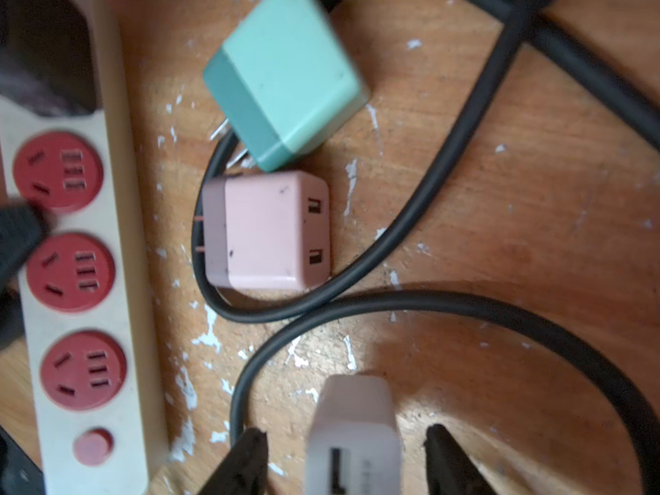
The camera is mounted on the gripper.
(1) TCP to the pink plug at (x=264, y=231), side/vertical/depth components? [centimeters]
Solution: 3 to the left, 5 up, 4 forward
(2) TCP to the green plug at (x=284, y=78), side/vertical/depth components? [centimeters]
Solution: 2 to the left, 9 up, 5 forward
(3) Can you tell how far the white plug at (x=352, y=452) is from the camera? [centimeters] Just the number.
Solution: 8
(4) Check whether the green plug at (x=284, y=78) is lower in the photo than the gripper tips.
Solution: no
